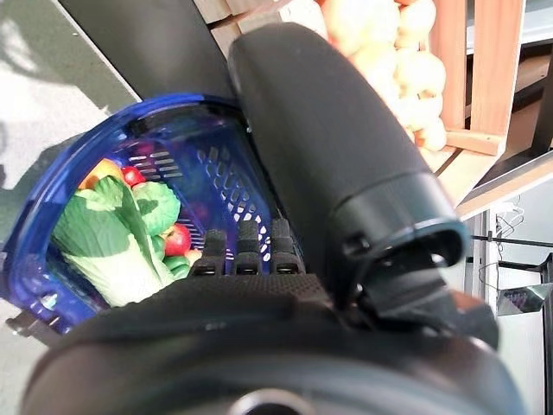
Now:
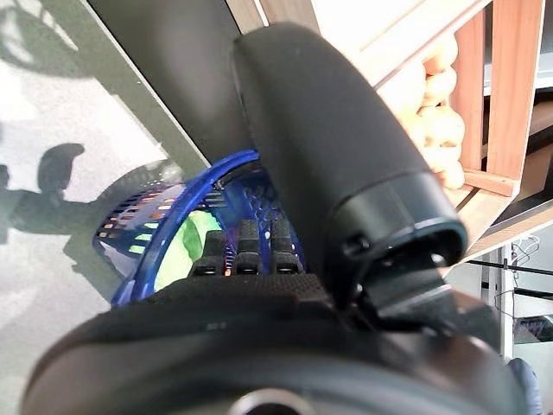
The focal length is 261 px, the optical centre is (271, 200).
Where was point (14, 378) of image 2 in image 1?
out of view
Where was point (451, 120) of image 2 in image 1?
[430, 64]
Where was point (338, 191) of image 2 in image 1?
on the gripper
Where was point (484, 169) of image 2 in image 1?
[467, 128]
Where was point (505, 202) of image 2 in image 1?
[490, 162]
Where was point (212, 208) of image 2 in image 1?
[167, 179]
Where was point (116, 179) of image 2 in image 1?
[51, 145]
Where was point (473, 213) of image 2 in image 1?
[456, 175]
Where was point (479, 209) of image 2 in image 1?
[461, 171]
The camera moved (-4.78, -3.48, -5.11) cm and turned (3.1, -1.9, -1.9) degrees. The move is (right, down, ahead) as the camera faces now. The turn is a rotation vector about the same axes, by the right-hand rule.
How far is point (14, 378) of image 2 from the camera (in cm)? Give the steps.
Same point in image 1: out of view, so can't triangulate
Depth by eye ≈ 38.1 cm
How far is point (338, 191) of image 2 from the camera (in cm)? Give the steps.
Same point in image 1: it moves with the camera, so can't triangulate
Depth by eye ≈ 5.2 cm
